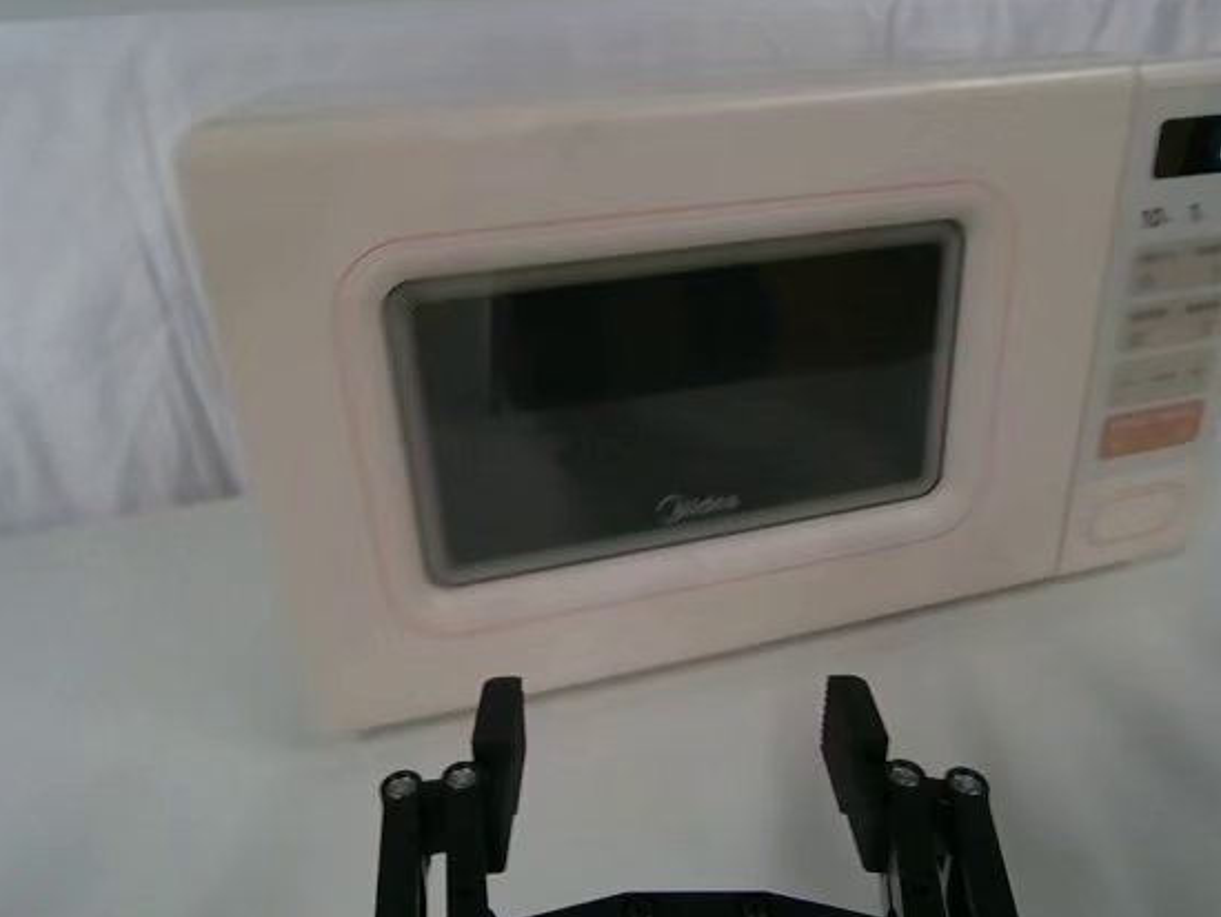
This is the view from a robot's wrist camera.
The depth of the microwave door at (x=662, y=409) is 0.347 metres.
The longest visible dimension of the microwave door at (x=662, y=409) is 0.225 metres.
